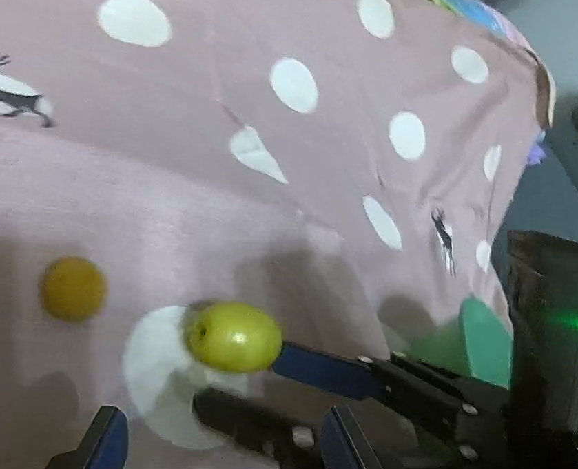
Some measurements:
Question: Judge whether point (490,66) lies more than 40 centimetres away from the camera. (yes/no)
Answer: Yes.

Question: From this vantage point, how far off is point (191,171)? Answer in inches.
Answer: 9 inches.

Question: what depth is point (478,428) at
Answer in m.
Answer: 0.13 metres.

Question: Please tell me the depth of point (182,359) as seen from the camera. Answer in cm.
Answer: 19 centimetres.

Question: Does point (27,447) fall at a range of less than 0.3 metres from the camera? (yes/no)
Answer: Yes.

